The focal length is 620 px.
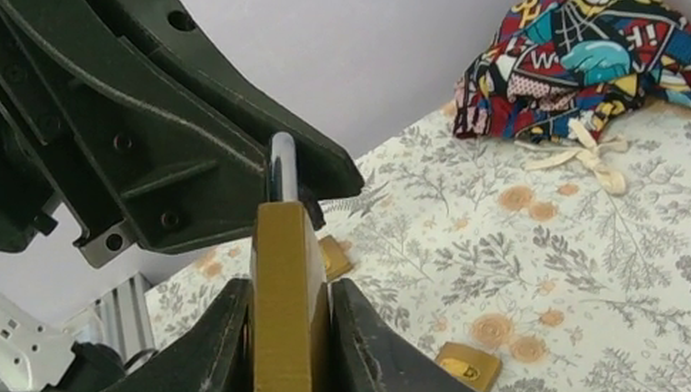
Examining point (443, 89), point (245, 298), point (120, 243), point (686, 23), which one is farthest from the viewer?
point (443, 89)

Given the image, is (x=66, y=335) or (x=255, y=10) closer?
(x=66, y=335)

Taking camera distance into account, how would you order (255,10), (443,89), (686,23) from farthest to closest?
(443,89)
(255,10)
(686,23)

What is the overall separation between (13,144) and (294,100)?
0.62 metres

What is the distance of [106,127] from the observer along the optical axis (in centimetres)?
19.3

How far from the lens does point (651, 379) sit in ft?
1.64

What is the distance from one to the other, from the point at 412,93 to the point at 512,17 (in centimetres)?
17.3

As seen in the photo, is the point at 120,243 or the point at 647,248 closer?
the point at 120,243

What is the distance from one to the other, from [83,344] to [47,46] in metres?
0.47

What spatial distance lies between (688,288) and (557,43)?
1.139 feet

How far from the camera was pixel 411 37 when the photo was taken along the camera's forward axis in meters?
0.91

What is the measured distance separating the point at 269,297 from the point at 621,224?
0.60 metres

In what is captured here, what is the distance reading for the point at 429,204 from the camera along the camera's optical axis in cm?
76.3

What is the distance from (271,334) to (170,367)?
1.9cm

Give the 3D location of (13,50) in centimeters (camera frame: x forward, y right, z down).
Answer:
(18.4, -10.3, -4.5)

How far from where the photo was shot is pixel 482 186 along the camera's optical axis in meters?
0.75

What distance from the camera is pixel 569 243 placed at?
2.088 feet

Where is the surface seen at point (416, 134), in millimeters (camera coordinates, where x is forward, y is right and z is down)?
(889, 99, -86)

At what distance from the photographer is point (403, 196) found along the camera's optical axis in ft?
2.61

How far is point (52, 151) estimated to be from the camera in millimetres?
200

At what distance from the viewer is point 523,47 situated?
31.21 inches

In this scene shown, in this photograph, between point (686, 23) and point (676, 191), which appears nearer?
point (676, 191)

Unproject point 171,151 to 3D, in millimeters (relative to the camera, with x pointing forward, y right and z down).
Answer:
(188, -54, -14)
